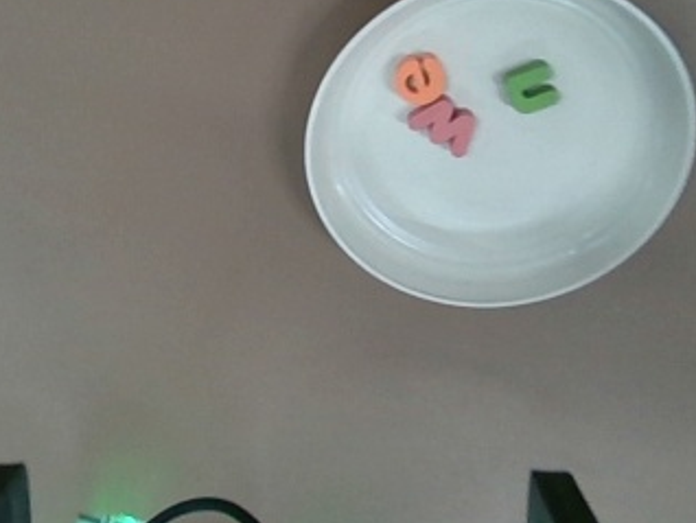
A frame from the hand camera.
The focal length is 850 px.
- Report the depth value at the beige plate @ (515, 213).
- Estimated at 47.6 cm.
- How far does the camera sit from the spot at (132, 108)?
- It's 44.6 cm away.
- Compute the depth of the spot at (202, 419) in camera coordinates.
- 58.9 cm or so.
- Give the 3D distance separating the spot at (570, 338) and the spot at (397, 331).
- Close to 10.8 cm.
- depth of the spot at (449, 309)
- Roughly 52.6 cm.
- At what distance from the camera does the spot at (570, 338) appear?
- Depth: 53.7 cm.
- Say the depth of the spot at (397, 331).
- Roughly 53.8 cm from the viewpoint.
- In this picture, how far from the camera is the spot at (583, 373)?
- 55.5 cm from the camera.
